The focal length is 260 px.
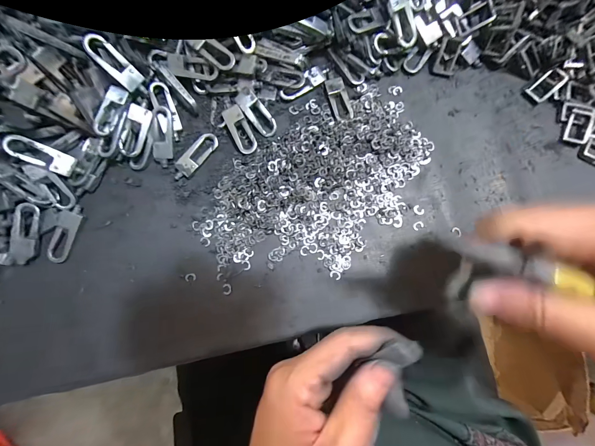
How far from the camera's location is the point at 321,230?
202mm

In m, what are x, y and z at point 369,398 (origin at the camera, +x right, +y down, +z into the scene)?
(0.038, 0.094, 0.142)

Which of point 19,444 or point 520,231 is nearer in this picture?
point 520,231

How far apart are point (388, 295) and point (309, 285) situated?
6.1 centimetres

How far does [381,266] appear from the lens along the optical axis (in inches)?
7.85

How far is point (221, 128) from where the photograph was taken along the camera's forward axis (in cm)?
21.1

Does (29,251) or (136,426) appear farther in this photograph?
(136,426)

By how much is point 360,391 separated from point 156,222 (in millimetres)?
180

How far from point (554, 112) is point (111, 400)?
130.5 centimetres

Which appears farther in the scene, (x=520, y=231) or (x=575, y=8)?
(x=575, y=8)

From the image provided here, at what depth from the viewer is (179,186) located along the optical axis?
205 millimetres

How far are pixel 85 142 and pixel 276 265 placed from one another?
0.176 m

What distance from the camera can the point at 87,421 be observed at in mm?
887

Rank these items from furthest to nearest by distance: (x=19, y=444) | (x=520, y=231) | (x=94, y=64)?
(x=19, y=444)
(x=94, y=64)
(x=520, y=231)

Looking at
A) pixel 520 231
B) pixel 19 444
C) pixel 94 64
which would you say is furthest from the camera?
pixel 19 444

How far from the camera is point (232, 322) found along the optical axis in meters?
0.200

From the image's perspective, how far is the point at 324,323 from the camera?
0.201m

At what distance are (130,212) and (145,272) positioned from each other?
1.88 inches

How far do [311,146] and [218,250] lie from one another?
0.343ft

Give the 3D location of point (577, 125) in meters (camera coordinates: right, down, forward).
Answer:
(0.224, -0.079, 0.212)

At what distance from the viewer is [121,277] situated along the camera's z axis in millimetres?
200

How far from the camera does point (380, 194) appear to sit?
206mm

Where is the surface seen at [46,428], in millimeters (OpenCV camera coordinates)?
(-811, 662, 852)
